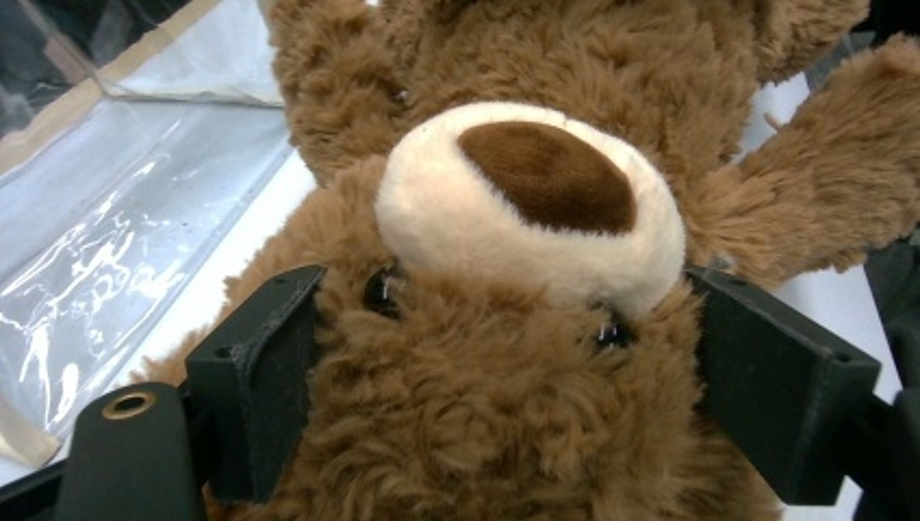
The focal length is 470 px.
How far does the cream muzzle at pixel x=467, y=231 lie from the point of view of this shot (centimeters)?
8.0 cm

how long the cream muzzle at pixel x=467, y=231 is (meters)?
0.055 m

